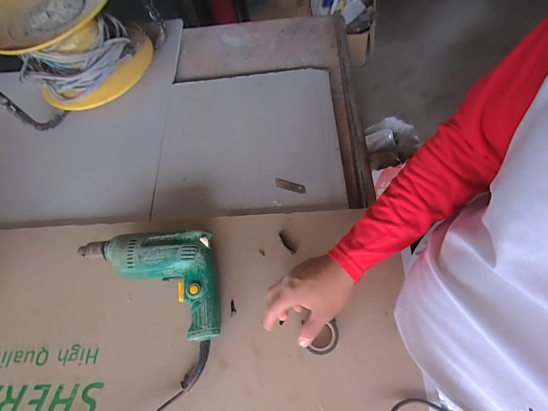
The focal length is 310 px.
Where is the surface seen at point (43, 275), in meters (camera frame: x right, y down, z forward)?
(-0.390, 0.120, 0.568)

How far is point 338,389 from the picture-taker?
1.384ft

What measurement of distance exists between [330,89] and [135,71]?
1.433 feet

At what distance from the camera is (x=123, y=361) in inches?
19.01

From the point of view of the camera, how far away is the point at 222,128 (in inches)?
27.08

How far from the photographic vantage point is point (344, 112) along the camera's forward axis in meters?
0.666

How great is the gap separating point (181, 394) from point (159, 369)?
0.166ft

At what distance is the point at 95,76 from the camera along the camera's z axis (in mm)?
705

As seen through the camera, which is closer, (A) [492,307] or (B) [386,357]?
(A) [492,307]

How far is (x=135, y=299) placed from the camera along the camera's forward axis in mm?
517

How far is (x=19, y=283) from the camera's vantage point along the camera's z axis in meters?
0.565

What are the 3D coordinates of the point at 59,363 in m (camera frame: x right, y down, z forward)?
(-0.319, 0.237, 0.495)

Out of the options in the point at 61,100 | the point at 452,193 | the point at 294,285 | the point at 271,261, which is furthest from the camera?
the point at 61,100

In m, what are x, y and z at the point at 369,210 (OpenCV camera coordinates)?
(0.125, 0.007, 0.398)

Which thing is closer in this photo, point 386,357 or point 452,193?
point 452,193

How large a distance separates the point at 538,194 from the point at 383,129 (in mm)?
1067

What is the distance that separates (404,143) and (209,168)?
0.870 meters

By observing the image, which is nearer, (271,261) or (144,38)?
(271,261)

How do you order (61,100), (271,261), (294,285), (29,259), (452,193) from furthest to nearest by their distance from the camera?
(61,100) > (29,259) > (271,261) > (294,285) > (452,193)

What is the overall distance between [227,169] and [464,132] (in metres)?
0.420

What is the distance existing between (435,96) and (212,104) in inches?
60.08

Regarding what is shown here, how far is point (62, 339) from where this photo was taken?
510 mm

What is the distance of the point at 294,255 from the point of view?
52.1 centimetres
